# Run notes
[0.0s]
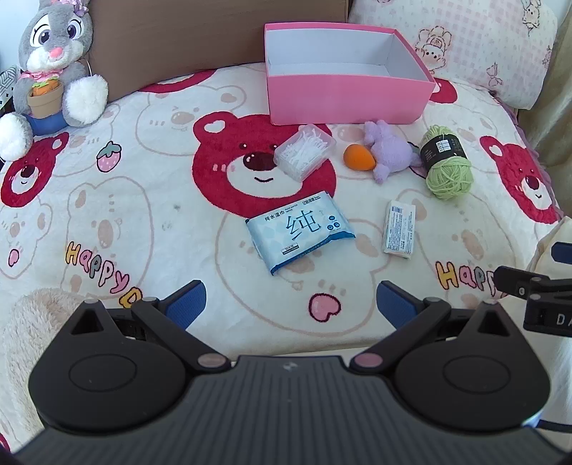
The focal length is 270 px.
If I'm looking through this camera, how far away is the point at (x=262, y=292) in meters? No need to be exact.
0.31 metres
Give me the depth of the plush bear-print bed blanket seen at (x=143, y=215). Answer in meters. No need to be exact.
0.37 metres
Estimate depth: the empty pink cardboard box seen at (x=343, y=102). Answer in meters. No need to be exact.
0.40 metres
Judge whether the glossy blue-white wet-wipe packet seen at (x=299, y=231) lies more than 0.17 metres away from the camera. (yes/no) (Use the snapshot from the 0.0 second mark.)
yes
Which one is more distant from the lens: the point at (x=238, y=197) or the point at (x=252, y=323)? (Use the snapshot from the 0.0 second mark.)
the point at (x=238, y=197)
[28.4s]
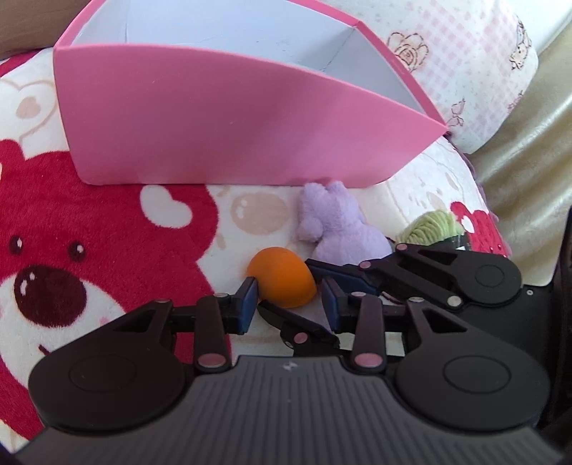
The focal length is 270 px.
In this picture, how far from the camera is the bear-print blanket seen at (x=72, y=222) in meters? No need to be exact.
0.13 metres
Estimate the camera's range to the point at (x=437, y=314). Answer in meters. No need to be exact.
0.08 metres
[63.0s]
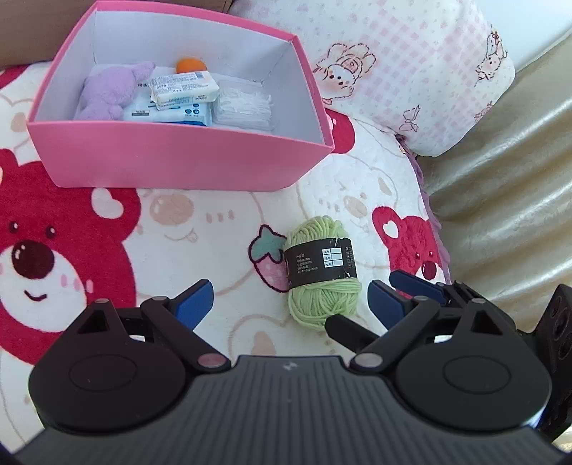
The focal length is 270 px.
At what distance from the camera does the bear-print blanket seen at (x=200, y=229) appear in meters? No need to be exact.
0.28 metres
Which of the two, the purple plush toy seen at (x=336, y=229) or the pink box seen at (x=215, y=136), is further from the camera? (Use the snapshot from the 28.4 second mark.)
the purple plush toy
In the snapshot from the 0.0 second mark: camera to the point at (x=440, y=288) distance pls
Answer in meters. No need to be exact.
0.32 metres
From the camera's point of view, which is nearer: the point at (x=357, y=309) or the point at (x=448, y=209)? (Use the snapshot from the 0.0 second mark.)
the point at (x=357, y=309)
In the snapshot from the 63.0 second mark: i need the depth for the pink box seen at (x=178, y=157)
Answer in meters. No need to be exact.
0.22 metres
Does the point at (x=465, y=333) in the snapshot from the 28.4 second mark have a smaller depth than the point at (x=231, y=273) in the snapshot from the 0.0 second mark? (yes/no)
yes
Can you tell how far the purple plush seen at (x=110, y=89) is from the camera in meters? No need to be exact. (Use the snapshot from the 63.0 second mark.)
0.22 metres
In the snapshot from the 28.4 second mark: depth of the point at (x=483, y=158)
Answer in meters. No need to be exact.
0.66 metres
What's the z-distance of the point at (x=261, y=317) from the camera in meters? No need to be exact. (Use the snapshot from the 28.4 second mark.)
0.17 metres
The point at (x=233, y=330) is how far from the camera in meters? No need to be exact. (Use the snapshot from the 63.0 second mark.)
0.25 metres
